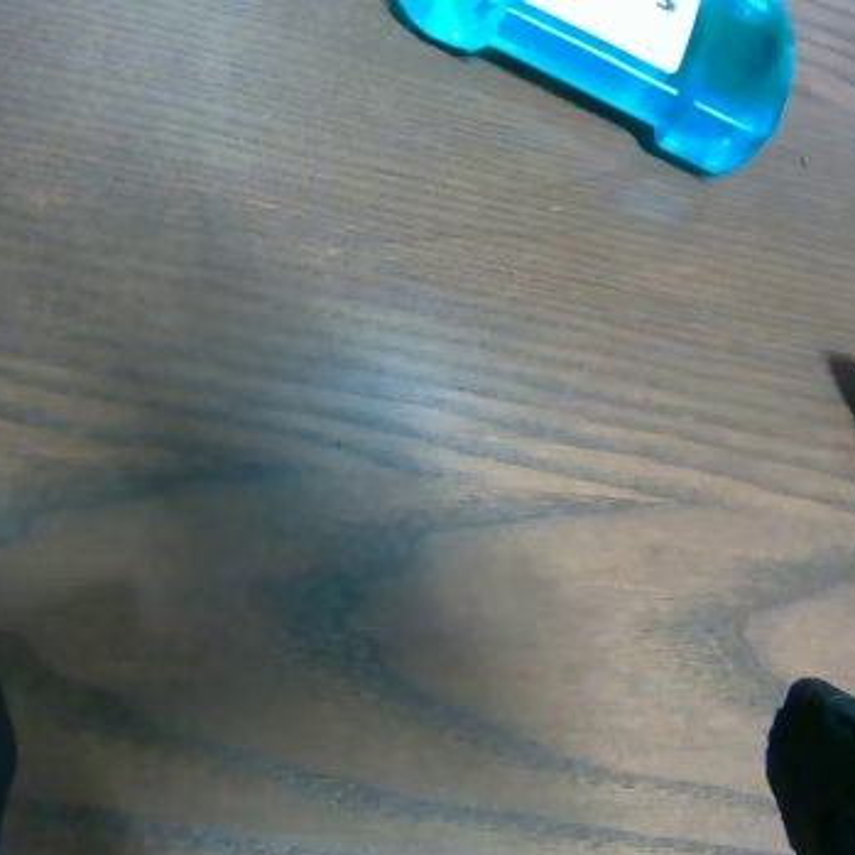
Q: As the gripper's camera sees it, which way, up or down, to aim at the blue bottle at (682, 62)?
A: Up, in the image.
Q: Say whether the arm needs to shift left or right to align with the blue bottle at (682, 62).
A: right
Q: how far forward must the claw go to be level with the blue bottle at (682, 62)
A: Something like 20.7 cm.
